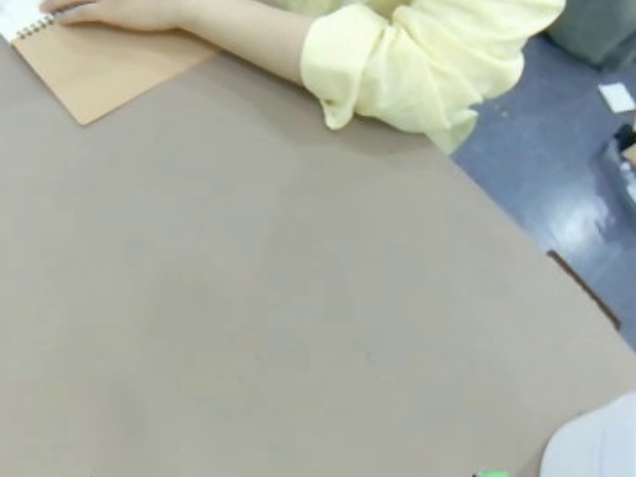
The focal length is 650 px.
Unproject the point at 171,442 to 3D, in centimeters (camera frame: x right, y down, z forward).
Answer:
(-10.6, 14.7, 44.7)

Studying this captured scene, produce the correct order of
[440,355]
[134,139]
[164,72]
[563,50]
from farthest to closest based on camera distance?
1. [563,50]
2. [164,72]
3. [134,139]
4. [440,355]

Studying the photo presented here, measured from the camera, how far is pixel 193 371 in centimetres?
47.6

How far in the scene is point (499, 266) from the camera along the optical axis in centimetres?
57.7

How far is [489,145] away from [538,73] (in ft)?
1.43

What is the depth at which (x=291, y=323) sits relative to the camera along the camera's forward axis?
510mm

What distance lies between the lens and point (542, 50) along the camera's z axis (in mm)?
2160

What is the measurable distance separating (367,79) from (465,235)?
0.17 meters

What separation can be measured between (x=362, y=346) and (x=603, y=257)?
1.48 m

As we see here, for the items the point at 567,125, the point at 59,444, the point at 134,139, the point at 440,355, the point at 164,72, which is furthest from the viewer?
the point at 567,125

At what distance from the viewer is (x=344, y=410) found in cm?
48.4

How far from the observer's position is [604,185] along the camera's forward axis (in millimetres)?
1893

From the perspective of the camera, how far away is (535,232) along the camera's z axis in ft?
5.74

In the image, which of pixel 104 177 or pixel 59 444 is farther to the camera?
pixel 104 177

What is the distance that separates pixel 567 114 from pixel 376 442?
1.81 meters

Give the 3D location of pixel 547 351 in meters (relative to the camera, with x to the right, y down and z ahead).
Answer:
(0.204, 0.097, 0.545)

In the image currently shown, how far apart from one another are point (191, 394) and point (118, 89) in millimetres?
300

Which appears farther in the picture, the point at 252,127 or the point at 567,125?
the point at 567,125

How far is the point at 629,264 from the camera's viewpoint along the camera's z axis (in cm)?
177.1

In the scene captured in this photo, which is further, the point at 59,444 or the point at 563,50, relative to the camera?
the point at 563,50

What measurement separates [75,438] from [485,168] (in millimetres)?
1576

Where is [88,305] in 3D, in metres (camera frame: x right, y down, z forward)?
(-0.180, 0.050, 0.484)

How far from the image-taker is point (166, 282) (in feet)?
1.66
